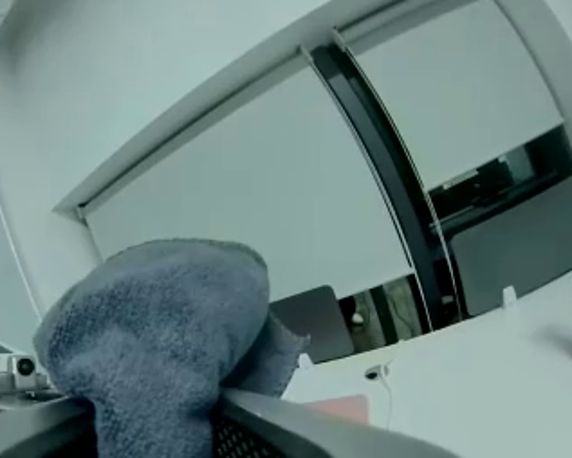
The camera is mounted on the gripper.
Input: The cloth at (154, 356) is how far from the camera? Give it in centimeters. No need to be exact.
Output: 8 cm
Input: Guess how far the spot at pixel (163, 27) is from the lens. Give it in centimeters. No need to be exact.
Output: 81 cm
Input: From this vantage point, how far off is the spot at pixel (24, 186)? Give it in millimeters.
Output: 856 mm
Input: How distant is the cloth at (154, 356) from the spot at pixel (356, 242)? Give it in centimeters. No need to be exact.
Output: 92 cm
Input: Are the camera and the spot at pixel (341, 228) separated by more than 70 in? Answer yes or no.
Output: no
